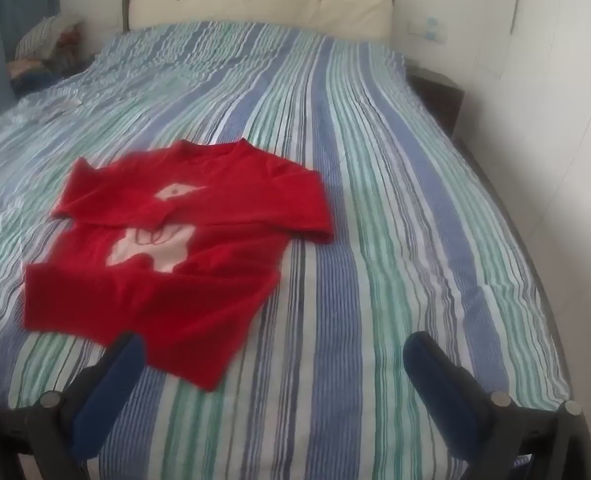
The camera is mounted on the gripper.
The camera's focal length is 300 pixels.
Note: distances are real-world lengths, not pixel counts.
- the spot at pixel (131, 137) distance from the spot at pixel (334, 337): 2 ft
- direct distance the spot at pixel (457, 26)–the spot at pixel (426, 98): 2 ft
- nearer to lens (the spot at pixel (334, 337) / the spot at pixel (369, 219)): The spot at pixel (334, 337)
